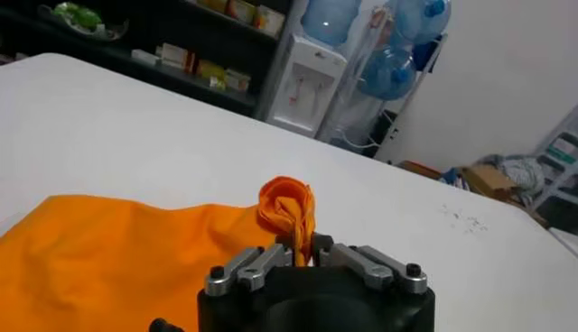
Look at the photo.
How far does the camera sit from pixel <293, 169>, in m? A rough figure will do. Leave out the unit.

0.5

Taking depth into account, what's the distance between the T-shirt seen at <117, 253> and pixel <293, 169>, in m? A rough figure will do. Leave out the unit.

0.3

Measure the straight-line distance from pixel <410, 165> to pixel <325, 52>. Report lengths in m. A rough figure will do. Leave out the unit.

1.2

Estimate how far from the lens pixel <410, 165> is. Report lengths in m. A rough figure will do. Leave out the unit.

2.3

Which has the lower depth value, the T-shirt seen at <117, 253> or pixel <294, 118>?

T-shirt seen at <117, 253>

